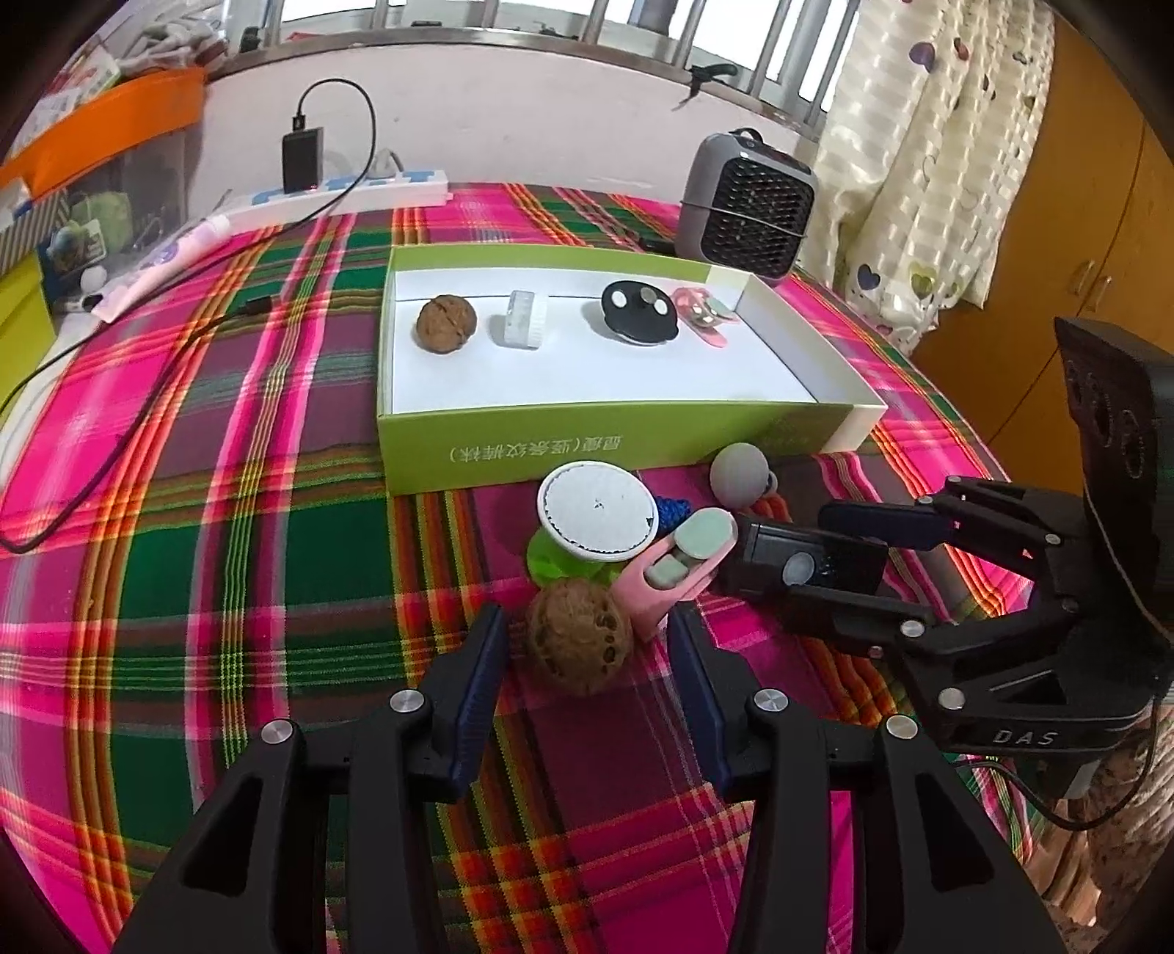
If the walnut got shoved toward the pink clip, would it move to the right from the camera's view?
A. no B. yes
B.
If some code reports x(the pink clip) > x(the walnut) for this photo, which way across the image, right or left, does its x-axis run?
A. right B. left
A.
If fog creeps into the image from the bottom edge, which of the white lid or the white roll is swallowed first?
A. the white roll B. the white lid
B.
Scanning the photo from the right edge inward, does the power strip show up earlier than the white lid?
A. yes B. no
B.
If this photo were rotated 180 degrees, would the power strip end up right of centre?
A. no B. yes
B.
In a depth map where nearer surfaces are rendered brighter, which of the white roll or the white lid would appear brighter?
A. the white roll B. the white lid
B.
